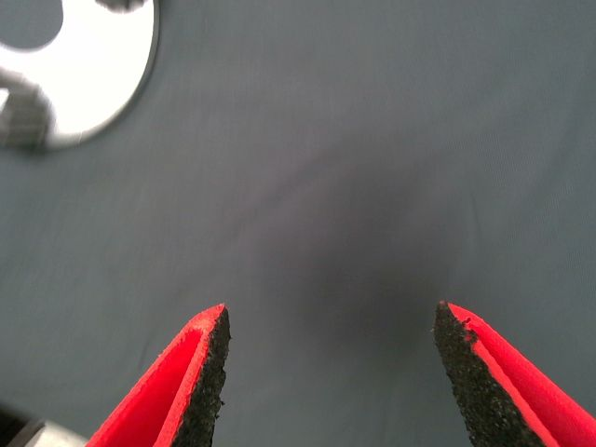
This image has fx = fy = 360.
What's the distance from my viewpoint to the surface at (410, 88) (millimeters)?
191 mm
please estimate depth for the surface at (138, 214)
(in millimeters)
207 mm
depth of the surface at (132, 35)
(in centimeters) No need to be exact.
18 cm
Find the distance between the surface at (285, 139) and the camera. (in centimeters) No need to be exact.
20 cm
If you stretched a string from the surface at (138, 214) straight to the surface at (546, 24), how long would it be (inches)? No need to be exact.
10 in
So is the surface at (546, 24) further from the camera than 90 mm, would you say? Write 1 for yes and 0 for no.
1
